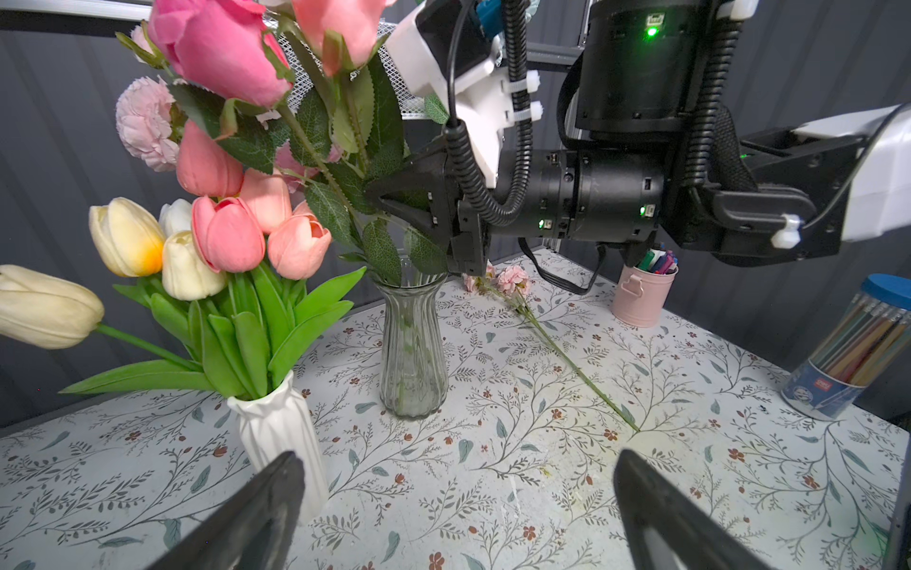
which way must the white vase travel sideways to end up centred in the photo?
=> right
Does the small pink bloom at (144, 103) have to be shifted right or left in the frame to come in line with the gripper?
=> right
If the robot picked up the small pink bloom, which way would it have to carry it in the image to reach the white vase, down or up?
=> down
